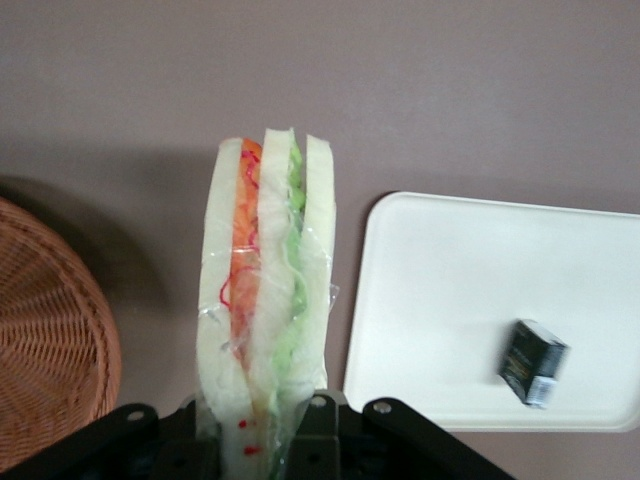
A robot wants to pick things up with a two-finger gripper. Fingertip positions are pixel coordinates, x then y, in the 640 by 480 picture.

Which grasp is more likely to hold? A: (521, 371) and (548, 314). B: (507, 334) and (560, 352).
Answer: B

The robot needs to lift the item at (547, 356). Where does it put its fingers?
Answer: [[507, 392], [552, 327]]

